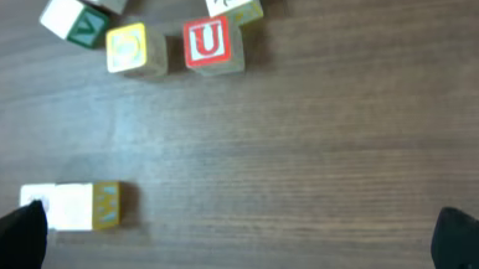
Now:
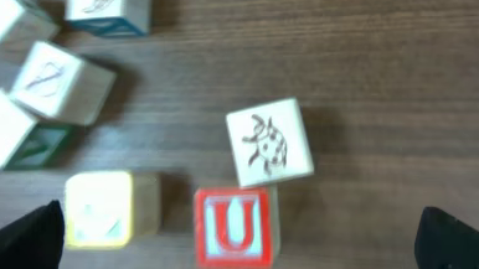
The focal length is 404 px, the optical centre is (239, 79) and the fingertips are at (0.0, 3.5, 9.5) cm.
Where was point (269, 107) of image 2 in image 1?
out of view
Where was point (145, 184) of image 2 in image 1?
[156, 37]
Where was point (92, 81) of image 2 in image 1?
out of view
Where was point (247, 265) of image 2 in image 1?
[216, 61]
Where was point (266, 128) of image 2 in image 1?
out of view
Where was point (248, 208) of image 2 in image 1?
[215, 28]
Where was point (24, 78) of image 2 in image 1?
out of view
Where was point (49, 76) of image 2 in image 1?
out of view
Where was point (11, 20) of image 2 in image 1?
out of view
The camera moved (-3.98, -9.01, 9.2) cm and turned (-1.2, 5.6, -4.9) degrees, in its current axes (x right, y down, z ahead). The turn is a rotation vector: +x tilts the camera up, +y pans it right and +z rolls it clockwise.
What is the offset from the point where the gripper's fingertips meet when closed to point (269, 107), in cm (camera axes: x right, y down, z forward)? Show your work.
Match in image 1: out of view, so can't triangulate
Depth: about 16.3 cm
Right of the camera = (x - centre x) * depth / focal length = (269 - 239) * 16.3 / 404 = 1.2 cm
Down from the camera = (y - centre y) * depth / focal length = (107 - 79) * 16.3 / 404 = 1.1 cm
Offset = (right, down, depth) - fingertips = (1.2, 1.1, 16.3) - (0.0, 3.5, 9.5) = (1.2, -2.4, 6.8) cm
Would closing now pinch that exact spot? no
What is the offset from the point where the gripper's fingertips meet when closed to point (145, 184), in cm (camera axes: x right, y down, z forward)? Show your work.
Match in image 1: (156, 37)
Lens distortion: small
Corrected for the turn = (156, 37) rotated by (1.2, -5.6, 4.9) degrees = (118, 18)
Disparity in y = 18 - 184 = -166 px
Pixels from centre = 18 - 79 = -61 px
Depth = (focal length * move down - pixels from centre * move ahead) / disparity = (404 * (-9.01) - (-61) * 9.2) / (-166) = (-3640.04 - (-561.2)) / (-166) = -3078.84 / (-166) = 18.5 cm
Right of the camera = (x - centre x) * depth / focal length = (145 - 239) * 18.5 / 404 = -4.3 cm
Down from the camera = (y - centre y) * depth / focal length = (184 - 79) * 18.5 / 404 = 4.8 cm
Offset = (right, down, depth) - fingertips = (-4.3, 4.8, 18.5) - (0.0, 3.5, 9.5) = (-4.3, 1.3, 9.0) cm
Would closing now pinch that exact spot? no
